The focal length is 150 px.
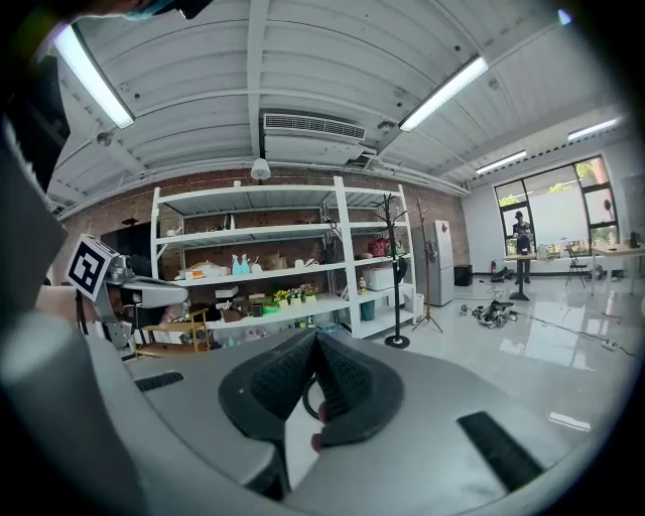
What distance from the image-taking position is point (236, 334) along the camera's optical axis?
5.649 feet

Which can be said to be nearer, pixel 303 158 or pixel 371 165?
pixel 303 158

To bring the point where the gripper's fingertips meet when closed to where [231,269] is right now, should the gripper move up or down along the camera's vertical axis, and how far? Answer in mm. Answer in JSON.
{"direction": "down", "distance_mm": 104}

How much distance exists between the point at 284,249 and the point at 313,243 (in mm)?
417

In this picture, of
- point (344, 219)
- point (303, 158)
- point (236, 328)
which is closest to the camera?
point (344, 219)

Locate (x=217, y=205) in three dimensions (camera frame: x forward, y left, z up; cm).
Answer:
(154.4, 120.5, 61.4)

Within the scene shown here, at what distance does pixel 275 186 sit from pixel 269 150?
0.763 metres

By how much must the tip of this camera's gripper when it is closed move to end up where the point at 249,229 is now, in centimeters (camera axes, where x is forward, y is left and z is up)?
(119.1, 63.0, 30.7)

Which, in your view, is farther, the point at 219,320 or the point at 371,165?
the point at 371,165

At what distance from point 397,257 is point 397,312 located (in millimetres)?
626

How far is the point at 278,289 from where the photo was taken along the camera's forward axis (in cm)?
170.7

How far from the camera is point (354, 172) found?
2.355 meters

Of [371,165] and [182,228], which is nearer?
[182,228]

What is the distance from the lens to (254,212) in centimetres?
190.2

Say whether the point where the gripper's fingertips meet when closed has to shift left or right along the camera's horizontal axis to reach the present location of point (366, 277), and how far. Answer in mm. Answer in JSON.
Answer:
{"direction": "right", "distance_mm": 620}

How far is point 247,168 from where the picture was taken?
1893 millimetres

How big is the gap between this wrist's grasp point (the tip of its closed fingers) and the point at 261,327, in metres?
2.095

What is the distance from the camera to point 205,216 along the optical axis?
169.6 centimetres

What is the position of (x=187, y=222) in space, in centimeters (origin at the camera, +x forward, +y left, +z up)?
(163.3, 175.8, 46.8)

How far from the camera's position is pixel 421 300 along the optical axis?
6.267ft

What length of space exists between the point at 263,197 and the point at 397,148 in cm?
242.0

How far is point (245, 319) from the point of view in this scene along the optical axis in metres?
1.270

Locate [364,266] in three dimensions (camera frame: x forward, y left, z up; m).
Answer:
(2.392, -0.717, -0.151)

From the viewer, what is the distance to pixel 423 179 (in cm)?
257.8

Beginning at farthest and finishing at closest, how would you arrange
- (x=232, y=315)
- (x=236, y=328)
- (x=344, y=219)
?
(x=236, y=328)
(x=344, y=219)
(x=232, y=315)

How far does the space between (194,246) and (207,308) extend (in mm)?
913

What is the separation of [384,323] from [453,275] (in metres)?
1.792
